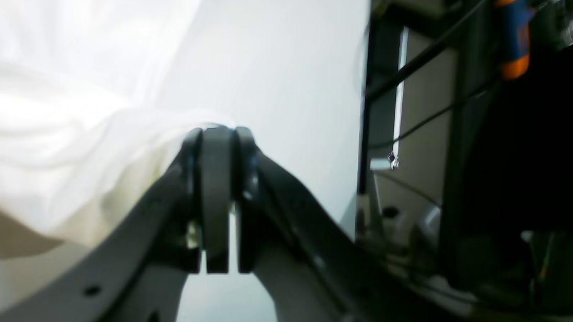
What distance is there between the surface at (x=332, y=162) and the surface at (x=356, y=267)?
about 11.9 in

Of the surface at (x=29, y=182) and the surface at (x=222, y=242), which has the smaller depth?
the surface at (x=222, y=242)

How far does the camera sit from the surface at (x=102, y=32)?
about 8.4 in

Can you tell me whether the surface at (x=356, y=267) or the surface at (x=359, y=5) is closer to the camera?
the surface at (x=356, y=267)

